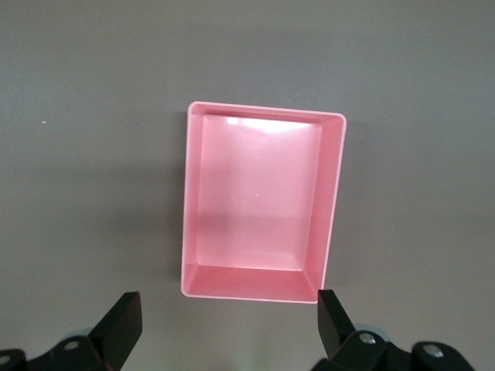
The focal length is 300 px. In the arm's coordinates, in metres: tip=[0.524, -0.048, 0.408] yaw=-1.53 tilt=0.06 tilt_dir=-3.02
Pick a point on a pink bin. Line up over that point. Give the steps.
Pink bin: pixel (264, 165)
Spot straight below the gripper: (240, 180)
Offset right in the picture ≈ 0.045 m
Offset up in the picture ≈ 0.027 m
Picture right, in the arm's axes = (cos(yaw), sin(yaw)) = (cos(-1.53), sin(-1.53)) = (0.041, -0.999)
Picture up, in the arm's axes = (-sin(yaw), cos(yaw)) = (0.999, 0.041)
Move = offset right × picture right + offset up × picture up = 0.045 × (0.041, -0.999) + 0.027 × (0.999, 0.041) = (0.029, -0.044) m
New position = tip + move = (0.524, -0.048) + (0.029, -0.044) = (0.553, -0.092) m
Length of the move = √(0.029² + (-0.044)²) = 0.053 m
Lined up already (within 0.02 m)? 0.053 ≥ 0.02, so no
